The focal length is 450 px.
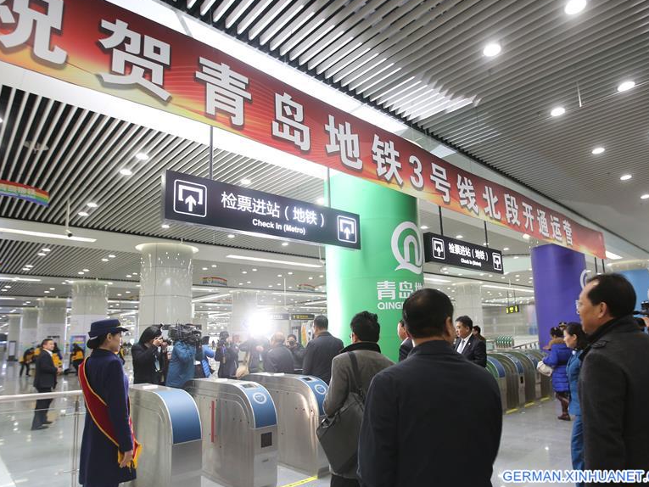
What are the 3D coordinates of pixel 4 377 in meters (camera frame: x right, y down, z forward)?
(-13.72, 5.77, 18.90)

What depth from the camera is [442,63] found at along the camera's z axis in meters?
5.03

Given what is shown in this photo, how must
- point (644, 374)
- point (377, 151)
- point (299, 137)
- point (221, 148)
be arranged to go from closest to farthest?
1. point (644, 374)
2. point (299, 137)
3. point (377, 151)
4. point (221, 148)

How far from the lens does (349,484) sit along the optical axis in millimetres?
2684

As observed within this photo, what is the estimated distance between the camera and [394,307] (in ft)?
21.7

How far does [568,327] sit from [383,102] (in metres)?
3.33

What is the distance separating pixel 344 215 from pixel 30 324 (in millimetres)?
35927

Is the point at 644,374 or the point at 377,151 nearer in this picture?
the point at 644,374

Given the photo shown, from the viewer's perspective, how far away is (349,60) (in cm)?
484

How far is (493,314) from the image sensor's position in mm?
37728

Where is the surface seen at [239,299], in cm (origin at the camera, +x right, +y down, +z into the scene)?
(-502, 328, 2645)

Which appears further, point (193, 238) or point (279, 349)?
point (193, 238)

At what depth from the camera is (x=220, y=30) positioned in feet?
13.7

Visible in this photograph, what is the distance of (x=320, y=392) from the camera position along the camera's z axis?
4.70 m

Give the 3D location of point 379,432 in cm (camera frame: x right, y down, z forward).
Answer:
(17, 59, 143)

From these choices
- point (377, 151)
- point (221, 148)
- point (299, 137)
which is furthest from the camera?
point (221, 148)

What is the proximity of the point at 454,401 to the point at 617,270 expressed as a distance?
66.1 feet

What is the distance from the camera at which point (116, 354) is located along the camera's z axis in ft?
10.7

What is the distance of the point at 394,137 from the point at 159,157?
13.1 feet

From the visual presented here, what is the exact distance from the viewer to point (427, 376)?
1.44 metres

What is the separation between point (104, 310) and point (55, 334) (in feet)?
30.8

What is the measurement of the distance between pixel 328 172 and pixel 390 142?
1417 mm

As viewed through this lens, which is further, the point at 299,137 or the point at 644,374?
the point at 299,137
